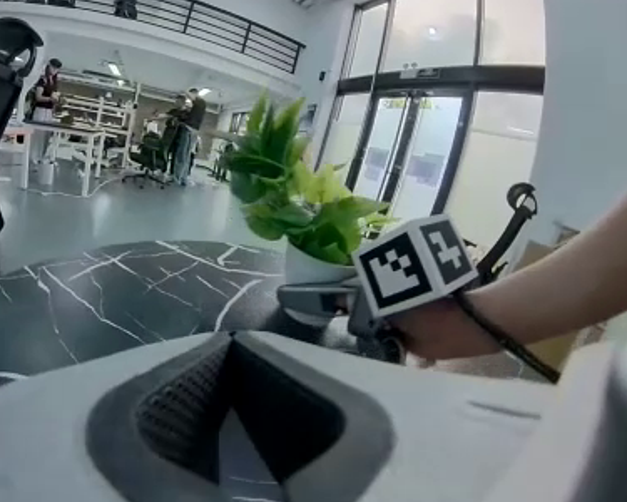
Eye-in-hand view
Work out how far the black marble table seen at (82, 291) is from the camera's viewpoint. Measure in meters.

~0.199 meters

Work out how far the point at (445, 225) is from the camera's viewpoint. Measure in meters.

~0.235 meters

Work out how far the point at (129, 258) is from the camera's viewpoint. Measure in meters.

~0.297 meters

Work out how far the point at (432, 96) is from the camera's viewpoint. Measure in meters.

~3.173 meters

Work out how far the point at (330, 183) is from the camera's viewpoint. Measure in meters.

~0.291 meters

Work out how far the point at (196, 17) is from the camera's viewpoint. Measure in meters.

~3.009 meters

